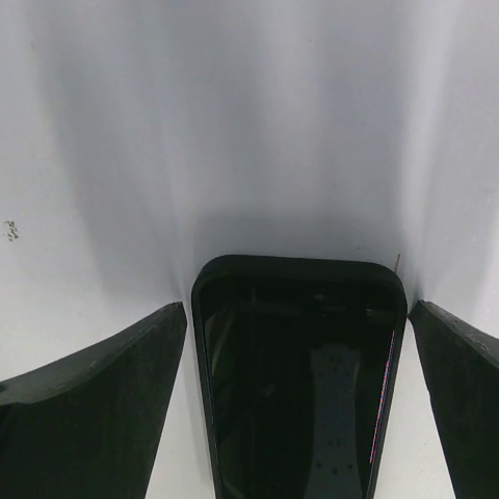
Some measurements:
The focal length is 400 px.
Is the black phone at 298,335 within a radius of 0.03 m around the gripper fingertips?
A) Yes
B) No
A)
